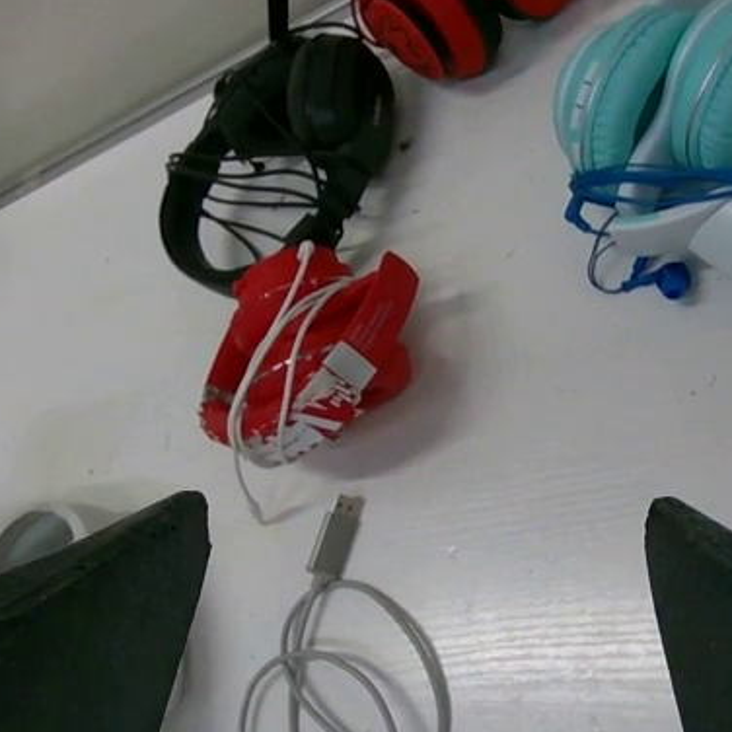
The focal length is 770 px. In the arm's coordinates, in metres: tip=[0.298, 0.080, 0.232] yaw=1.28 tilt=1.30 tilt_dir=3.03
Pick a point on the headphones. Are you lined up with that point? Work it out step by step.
Headphones: pixel (433, 6)
Where the gripper would land if lowered straight down: (719, 624)
Gap right in the picture ≈ -0.097 m
Gap up in the picture ≈ 0.334 m
Picture right, in the arm's axes = (cos(yaw), sin(yaw)) = (cos(1.28), sin(1.28)) = (0.287, 0.958)
Picture up, in the arm's axes = (-sin(yaw), cos(yaw)) = (-0.958, 0.287)
Move = gap right × picture right + gap up × picture up = -0.097 × (0.287, 0.958) + 0.334 × (-0.958, 0.287) = (-0.348, 0.003) m
Target = tip + move = (0.298, 0.080) + (-0.348, 0.003) = (-0.050, 0.083) m
Length of the move = √((-0.348)² + 0.003²) = 0.348 m
Lined up (within 0.02 m)? 0.348 ≥ 0.02, so no
